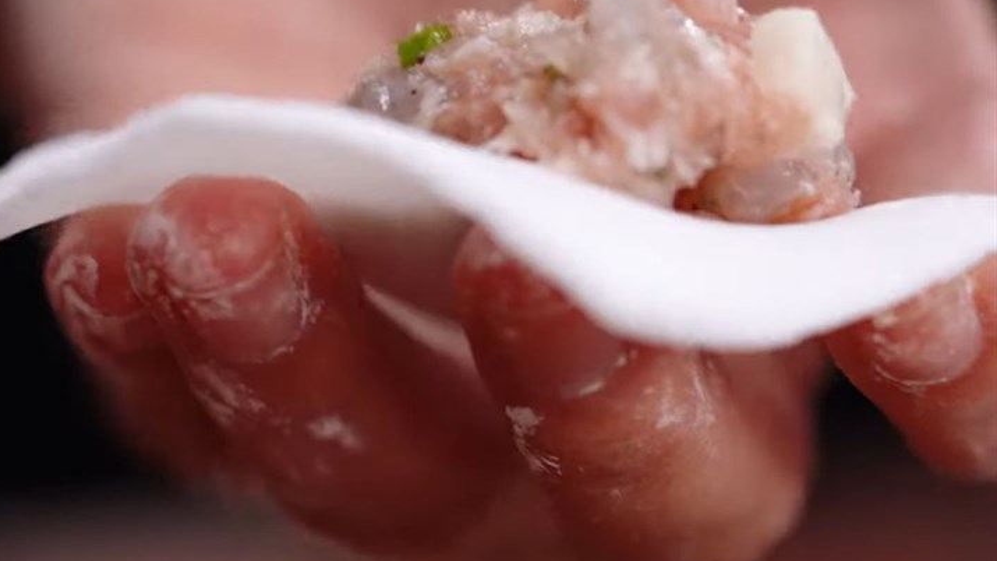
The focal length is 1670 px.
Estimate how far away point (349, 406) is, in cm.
15.8
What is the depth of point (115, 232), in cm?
14.3
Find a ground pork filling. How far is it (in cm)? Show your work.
Location: (640, 81)
Opposite edges: (368, 64), (845, 119)
Apparent span = sqrt((845 - 368)^2 + (119 - 64)^2) = 480 px
Physical span: about 3.7 cm
Distance from the camera = focal length * physical span / apparent span = 1670 * 3.7 / 480 = 12.9 cm
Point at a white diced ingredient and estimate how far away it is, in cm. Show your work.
Location: (803, 70)
Opposite edges: (771, 11), (841, 141)
Apparent span = sqrt((841 - 771)^2 + (141 - 11)^2) = 148 px
Physical span: about 1.2 cm
Distance from the camera = focal length * physical span / apparent span = 1670 * 1.2 / 148 = 13.5 cm
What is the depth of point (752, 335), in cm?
11.0
